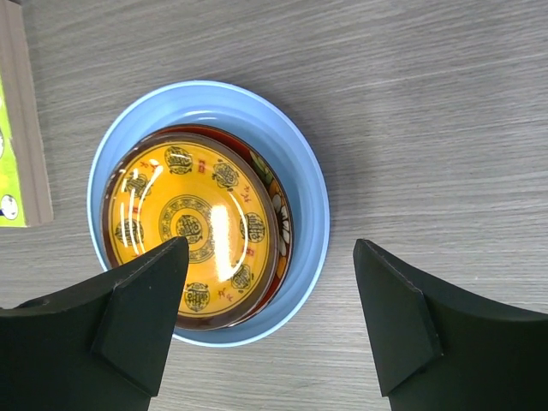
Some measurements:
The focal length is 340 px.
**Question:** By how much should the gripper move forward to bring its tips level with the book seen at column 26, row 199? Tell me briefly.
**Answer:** 11.2 centimetres along the approach axis.

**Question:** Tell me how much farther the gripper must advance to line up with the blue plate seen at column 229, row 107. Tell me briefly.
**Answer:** 12.3 centimetres in the pointing direction.

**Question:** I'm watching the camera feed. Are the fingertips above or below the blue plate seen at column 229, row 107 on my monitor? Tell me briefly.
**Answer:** In the camera image, the fingertips are below the blue plate seen at column 229, row 107.

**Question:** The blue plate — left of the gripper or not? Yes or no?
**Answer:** yes

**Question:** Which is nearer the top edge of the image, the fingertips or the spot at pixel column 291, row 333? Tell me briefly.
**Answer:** The fingertips are closer to the top edge than the spot at pixel column 291, row 333.

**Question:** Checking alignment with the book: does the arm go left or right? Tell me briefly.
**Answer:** Looks like left.

